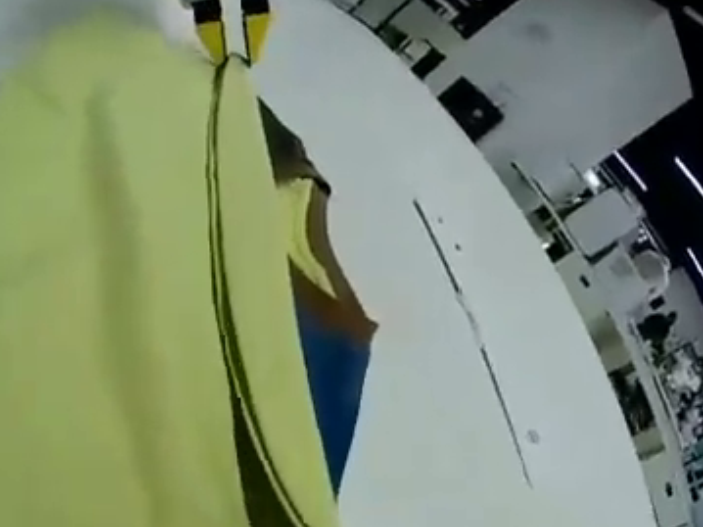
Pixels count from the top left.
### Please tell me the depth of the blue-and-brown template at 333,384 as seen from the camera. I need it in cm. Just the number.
17.1

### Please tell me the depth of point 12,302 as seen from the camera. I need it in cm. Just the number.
9.7

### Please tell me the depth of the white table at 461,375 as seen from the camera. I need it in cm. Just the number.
26.4

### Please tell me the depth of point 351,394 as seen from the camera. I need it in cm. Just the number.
17.5

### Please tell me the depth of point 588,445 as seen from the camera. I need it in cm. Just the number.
39.9

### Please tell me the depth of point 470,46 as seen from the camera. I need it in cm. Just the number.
285.1

